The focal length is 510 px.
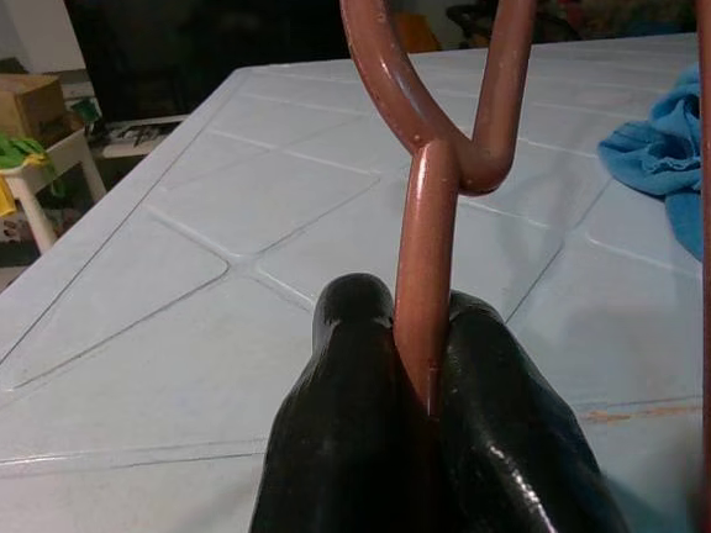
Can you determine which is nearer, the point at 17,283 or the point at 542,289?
the point at 542,289

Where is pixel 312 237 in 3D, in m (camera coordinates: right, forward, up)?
(-0.022, 0.258, 0.015)

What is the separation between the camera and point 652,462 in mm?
124

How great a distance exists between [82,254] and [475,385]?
253 mm

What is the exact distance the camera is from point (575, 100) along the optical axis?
1.464 ft

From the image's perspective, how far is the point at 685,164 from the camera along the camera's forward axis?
0.26 metres

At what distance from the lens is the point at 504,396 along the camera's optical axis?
61 millimetres

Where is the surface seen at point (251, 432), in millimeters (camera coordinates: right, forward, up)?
(-31, 150, -49)

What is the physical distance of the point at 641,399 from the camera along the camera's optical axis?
14.0 cm

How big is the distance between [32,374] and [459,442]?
0.18 meters

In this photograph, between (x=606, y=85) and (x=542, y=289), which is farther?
(x=606, y=85)

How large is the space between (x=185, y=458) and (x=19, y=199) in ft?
5.33

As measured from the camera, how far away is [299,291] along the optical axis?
21.5cm

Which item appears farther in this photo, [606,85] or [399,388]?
[606,85]

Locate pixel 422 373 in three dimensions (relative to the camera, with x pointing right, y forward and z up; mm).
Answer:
(10, 72, -15)

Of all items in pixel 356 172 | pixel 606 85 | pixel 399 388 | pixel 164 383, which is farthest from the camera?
pixel 606 85

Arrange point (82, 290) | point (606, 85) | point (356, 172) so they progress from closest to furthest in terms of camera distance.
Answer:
point (82, 290)
point (356, 172)
point (606, 85)

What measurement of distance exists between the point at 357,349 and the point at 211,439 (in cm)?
9.9

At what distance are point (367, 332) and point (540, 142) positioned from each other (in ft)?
1.03

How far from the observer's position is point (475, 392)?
6.2cm

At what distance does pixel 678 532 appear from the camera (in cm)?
11.0

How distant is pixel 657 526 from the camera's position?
11.2 cm
